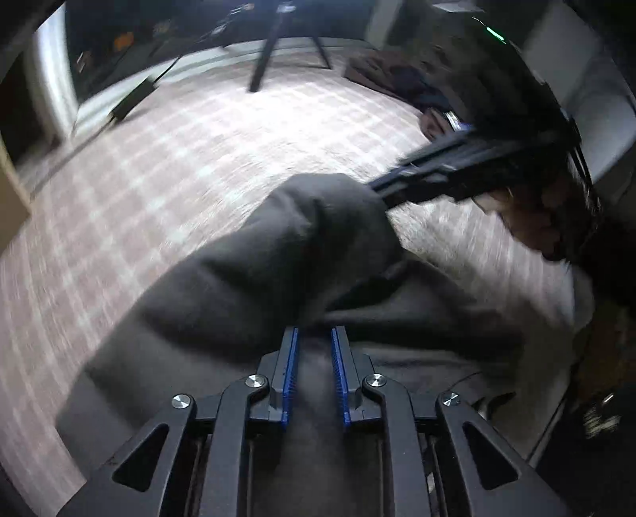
The pink checked rug at <179, 158> — depth? (in centimetres)
Approx. 19.2 centimetres.
What is the depth value of the spot at pixel <218, 165>? (in centimetres)
Approx. 19.6 centimetres.
Please tell me the depth of the spot at pixel <337, 169> as seen from the camera. (in centimetres)
Approx. 22.1 centimetres.
Depth to the spot at pixel <174, 205>, please. (in centimetres)
Approx. 17.0 centimetres.
Between the pink checked rug at <179, 158> and the spot at pixel <174, 205>, what's the distance? (in centimetres)
Approx. 6.1 centimetres.
Give the depth of the spot at pixel <226, 198> relative to the camera. (in centimetres)
Approx. 18.2 centimetres.
